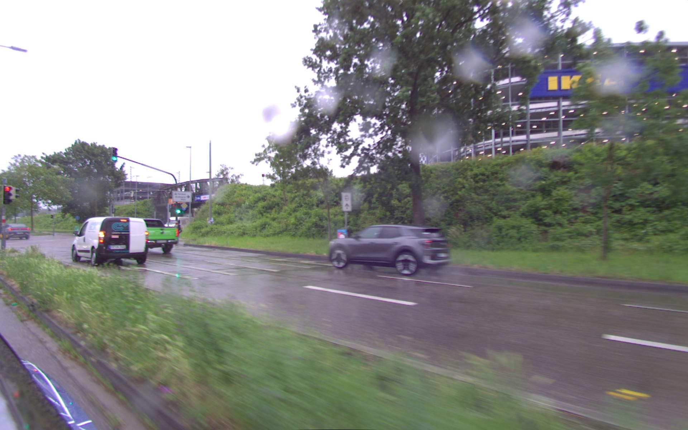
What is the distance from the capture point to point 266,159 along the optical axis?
3576 centimetres

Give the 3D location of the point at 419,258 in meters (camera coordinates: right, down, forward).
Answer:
(2.44, 1.30, 10.78)

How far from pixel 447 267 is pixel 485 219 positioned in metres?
12.5

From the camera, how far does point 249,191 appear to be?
159ft

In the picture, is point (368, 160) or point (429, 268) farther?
point (368, 160)

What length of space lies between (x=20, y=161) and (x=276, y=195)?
48.2m

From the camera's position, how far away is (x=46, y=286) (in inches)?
255

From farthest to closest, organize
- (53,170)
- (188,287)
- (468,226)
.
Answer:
1. (53,170)
2. (188,287)
3. (468,226)

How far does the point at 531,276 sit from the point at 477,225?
35.6 feet

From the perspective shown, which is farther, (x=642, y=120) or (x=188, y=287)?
(x=188, y=287)

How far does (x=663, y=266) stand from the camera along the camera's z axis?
37.9 ft

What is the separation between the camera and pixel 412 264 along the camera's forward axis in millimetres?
10799

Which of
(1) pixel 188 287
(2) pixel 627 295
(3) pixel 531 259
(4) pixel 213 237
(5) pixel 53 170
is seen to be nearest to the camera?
(2) pixel 627 295

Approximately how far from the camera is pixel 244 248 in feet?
76.1

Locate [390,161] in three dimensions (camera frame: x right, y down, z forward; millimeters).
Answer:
(2720, -2655, 18808)

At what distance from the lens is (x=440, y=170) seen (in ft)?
96.6

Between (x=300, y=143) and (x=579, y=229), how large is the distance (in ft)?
49.3

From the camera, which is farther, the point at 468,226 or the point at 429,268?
the point at 468,226

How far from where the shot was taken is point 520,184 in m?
23.0

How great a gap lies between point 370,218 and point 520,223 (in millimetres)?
10330

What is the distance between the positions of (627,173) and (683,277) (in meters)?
3.64

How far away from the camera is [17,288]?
748 cm

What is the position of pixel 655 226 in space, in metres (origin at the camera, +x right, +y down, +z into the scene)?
(14.03, 0.55, 15.85)
